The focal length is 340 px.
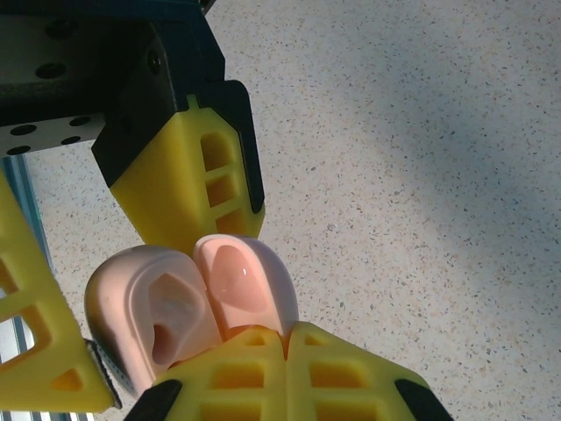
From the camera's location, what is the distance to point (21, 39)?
2.79 inches

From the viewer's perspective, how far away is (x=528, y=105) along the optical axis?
0.333 metres

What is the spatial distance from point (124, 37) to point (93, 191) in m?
0.354

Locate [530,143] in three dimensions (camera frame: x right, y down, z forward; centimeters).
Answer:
(23.7, -6.7, 32.3)

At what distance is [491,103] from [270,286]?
14.18 inches

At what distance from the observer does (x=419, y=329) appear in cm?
29.3

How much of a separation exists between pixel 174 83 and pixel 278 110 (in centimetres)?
30.7

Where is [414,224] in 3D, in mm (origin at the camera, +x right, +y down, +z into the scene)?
(123, 10, 319)

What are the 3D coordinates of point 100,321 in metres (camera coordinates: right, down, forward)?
(-0.040, 0.023, 0.074)

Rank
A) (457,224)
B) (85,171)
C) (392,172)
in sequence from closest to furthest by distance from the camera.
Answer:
(457,224) → (392,172) → (85,171)

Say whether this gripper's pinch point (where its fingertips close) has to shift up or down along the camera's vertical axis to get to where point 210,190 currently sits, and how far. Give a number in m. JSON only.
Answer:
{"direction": "up", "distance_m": 0.041}

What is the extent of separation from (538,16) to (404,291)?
1.071 feet

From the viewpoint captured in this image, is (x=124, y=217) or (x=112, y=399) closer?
(x=112, y=399)

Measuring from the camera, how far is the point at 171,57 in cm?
8.4

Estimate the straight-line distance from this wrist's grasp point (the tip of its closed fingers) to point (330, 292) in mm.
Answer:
228

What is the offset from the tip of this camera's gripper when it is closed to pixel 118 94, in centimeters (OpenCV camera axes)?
(-4.9, -7.0, 0.7)

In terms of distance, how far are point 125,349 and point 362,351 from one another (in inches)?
1.99

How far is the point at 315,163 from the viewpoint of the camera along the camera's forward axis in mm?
354

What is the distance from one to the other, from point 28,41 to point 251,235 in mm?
71

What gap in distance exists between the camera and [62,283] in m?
0.362

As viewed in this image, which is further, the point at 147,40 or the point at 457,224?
the point at 457,224

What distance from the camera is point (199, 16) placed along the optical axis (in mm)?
93

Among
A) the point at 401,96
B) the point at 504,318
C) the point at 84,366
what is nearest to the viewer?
the point at 84,366

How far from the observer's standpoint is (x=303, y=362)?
0.069m

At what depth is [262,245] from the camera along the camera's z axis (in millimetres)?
83

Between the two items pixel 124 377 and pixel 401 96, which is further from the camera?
pixel 401 96

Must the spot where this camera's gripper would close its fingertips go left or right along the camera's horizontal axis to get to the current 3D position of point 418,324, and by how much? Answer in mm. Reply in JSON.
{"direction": "right", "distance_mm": 117}
